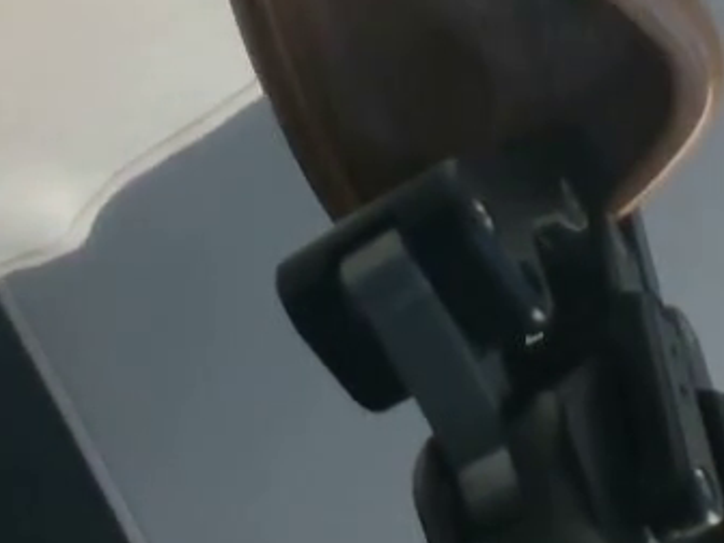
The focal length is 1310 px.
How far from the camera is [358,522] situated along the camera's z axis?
140.0cm

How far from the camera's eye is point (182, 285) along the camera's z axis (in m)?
1.446

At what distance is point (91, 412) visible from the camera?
1.519 m

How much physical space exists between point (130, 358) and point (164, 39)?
38.64 inches

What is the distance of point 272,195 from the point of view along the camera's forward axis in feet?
4.531

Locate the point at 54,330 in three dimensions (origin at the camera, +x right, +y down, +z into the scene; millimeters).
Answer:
(-354, 69, 1522)

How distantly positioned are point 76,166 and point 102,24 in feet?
0.476

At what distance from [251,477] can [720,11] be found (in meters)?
0.690

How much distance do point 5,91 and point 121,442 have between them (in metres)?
1.040

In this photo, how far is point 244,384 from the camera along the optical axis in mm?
1432

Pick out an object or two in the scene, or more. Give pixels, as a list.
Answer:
- cup (455, 33)

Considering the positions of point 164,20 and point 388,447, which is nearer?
point 164,20

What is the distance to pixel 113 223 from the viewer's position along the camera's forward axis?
4.820ft

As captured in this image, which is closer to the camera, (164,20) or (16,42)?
(16,42)

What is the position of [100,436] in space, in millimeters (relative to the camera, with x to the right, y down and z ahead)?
(-304, 191, 1518)

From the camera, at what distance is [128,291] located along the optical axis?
1476 mm

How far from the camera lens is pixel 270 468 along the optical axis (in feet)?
4.709
